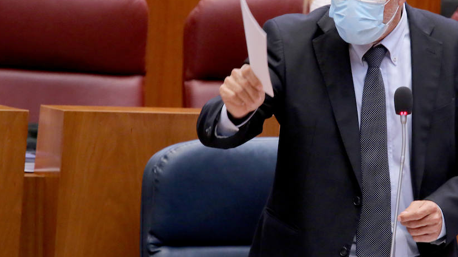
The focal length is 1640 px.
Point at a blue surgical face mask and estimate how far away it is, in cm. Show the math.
Pixel: (360, 18)
Edge pixels: (330, 11), (388, 25)
Size in pixels = √((388 - 330)² + (25 - 11)²) = 60 px
True size ≈ 11.8 cm
Distance = focal length · true size / size in pixels = 1640 · 11.8 / 60 = 322.5 cm
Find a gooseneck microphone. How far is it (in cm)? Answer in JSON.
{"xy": [402, 112], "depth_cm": 295.5}
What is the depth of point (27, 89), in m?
4.28
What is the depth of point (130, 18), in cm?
427.6
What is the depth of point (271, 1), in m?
4.35
